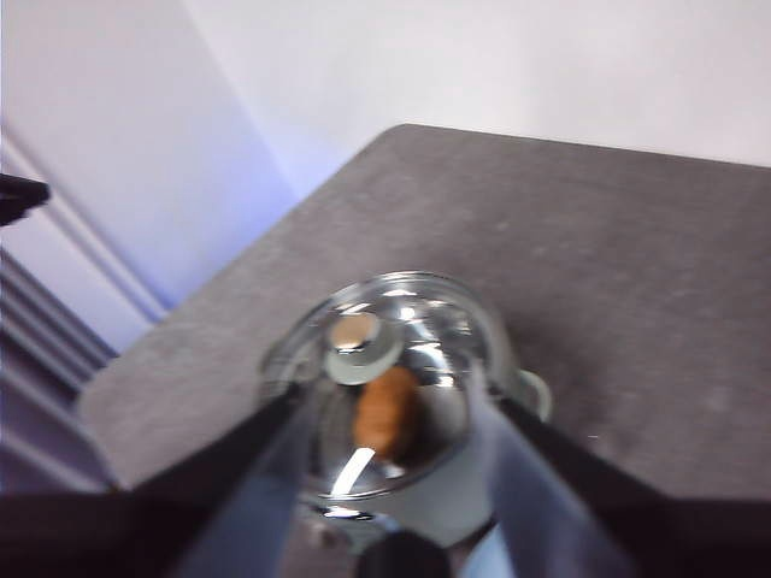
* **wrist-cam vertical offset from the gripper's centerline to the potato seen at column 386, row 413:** down by 21.5 cm
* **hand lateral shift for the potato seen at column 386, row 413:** left by 0.8 cm
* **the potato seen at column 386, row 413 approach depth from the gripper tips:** 30.5 cm
